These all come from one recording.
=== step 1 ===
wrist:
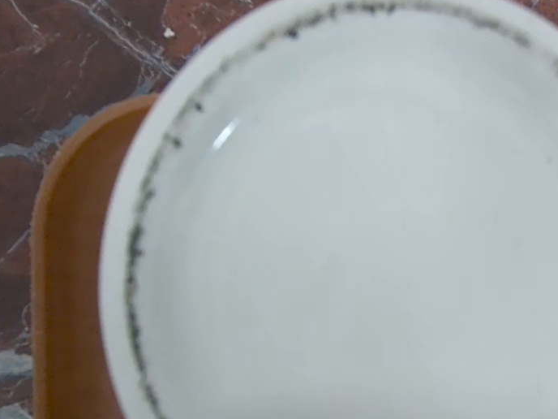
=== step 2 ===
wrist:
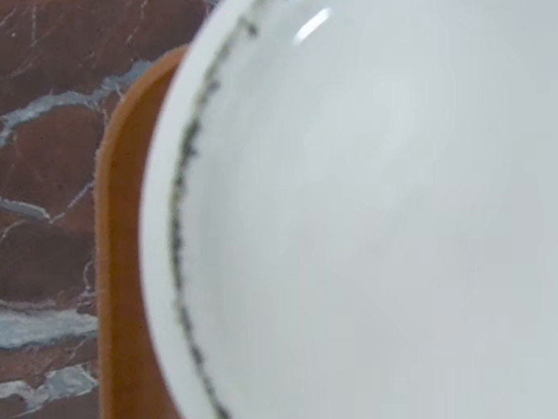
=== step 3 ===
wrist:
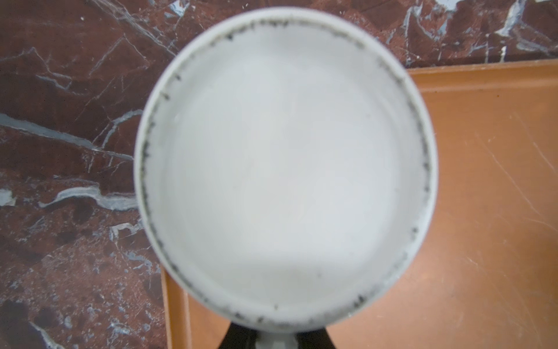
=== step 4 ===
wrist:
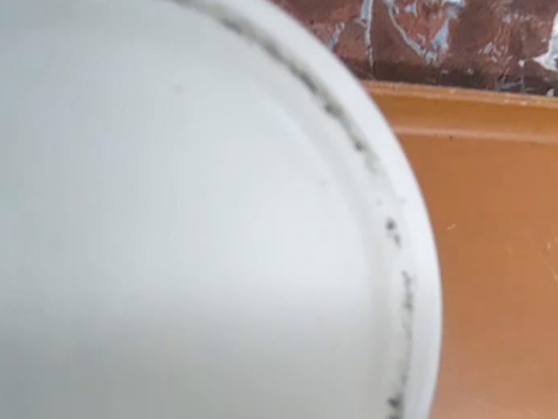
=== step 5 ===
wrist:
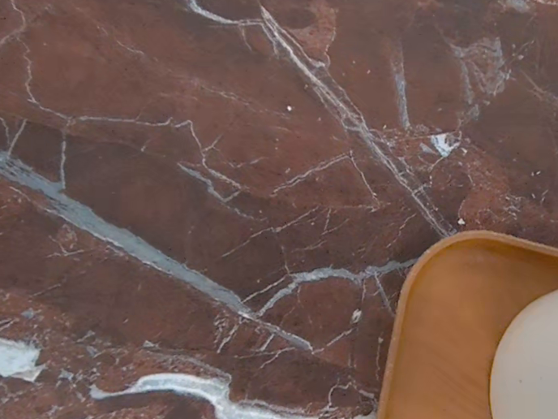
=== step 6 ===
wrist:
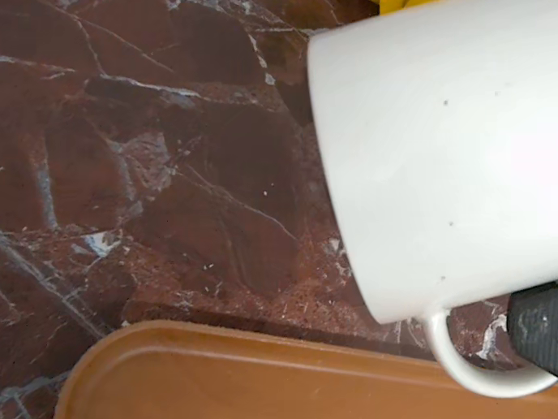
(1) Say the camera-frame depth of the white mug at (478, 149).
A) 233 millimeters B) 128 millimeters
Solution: B
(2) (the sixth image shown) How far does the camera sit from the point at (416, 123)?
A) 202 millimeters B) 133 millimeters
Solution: B
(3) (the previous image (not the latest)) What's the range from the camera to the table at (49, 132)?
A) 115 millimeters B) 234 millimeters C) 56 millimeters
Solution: B
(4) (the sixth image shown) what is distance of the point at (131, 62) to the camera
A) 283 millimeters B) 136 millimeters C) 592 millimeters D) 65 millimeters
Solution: A
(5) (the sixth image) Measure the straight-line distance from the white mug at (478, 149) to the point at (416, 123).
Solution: 16 millimeters
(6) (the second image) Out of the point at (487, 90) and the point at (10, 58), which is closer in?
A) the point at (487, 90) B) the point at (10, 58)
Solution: A
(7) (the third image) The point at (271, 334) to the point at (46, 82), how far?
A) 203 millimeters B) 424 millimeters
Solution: A
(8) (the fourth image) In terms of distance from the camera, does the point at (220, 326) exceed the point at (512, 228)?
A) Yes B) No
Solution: B
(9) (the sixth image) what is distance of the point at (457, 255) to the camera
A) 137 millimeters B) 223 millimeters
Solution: A
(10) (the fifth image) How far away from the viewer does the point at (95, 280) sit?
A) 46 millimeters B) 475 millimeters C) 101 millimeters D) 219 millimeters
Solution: D
